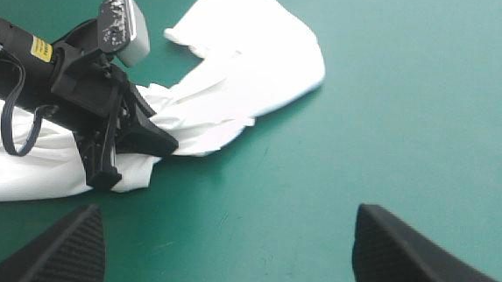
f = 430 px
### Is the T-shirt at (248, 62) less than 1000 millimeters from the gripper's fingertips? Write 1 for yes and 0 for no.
1

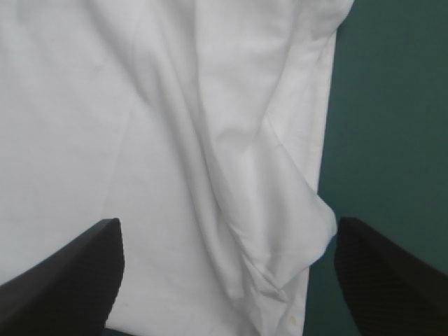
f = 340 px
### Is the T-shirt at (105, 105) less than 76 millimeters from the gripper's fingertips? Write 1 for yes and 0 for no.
0

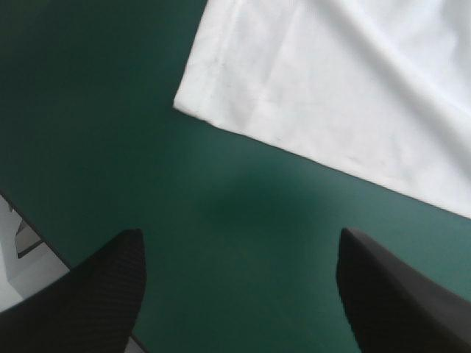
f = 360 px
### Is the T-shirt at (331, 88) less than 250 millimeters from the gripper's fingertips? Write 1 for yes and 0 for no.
1

